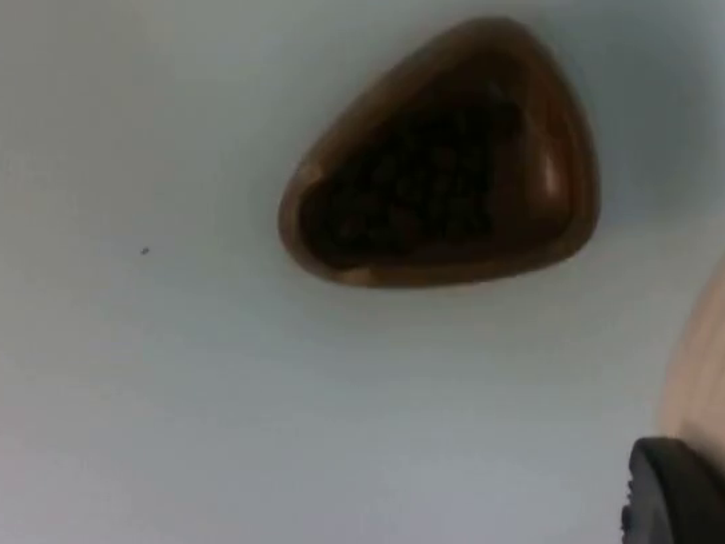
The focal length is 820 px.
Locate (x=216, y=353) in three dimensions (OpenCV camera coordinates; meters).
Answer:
(-0.045, 0.025, 0.253)

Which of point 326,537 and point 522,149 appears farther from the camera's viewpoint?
point 326,537

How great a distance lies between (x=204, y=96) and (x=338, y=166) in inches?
1.78

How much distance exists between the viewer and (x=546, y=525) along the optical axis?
10.78 inches

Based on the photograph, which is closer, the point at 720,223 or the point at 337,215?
the point at 337,215

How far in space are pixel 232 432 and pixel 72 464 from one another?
4.8cm

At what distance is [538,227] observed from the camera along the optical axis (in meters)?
0.245

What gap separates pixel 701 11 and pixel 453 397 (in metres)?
0.146

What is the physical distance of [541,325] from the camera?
0.872 feet

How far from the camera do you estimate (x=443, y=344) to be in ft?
0.860

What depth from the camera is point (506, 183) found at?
24.3 cm

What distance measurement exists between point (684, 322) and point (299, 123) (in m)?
0.142

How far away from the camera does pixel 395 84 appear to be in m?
0.238

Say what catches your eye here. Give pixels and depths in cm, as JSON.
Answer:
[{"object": "cup", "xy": [441, 161], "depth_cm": 24.1}]

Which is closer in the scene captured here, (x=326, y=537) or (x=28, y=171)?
(x=28, y=171)

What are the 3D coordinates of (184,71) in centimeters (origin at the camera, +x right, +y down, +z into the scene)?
(-5.2, -5.9, 24.2)

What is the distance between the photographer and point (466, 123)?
240 mm

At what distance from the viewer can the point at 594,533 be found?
27.6 centimetres
